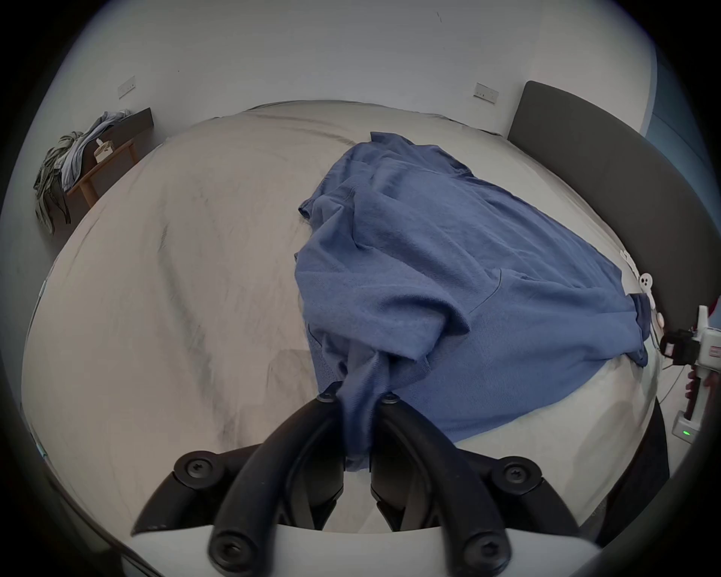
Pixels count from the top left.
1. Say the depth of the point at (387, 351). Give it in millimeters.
119
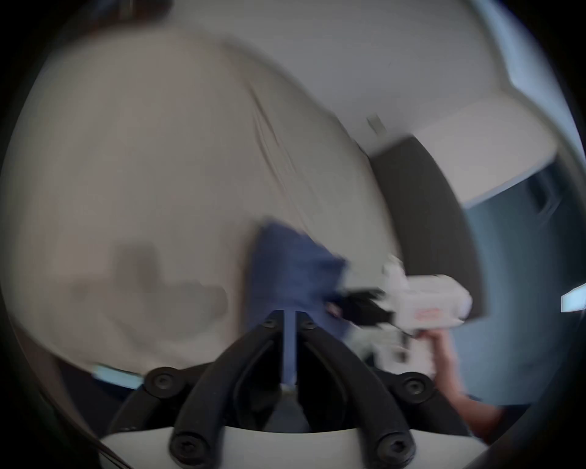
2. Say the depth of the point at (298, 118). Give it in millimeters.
574
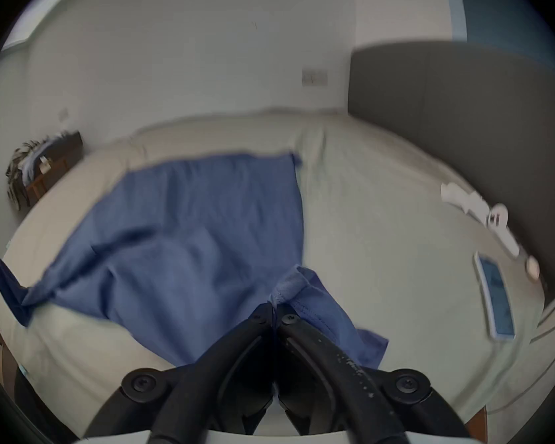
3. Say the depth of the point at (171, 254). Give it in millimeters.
224
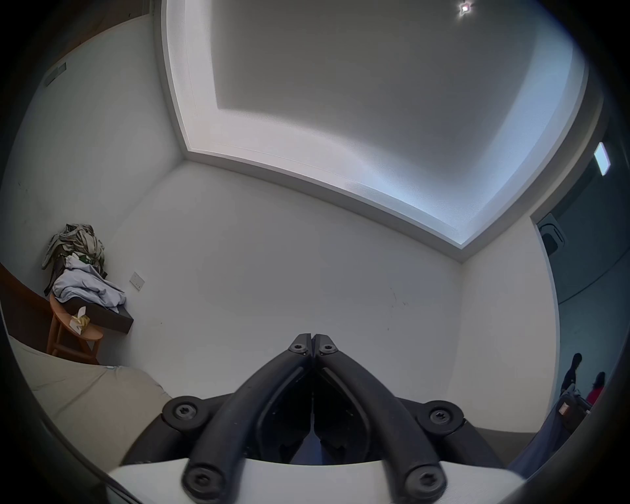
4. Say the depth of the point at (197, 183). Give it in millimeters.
1556
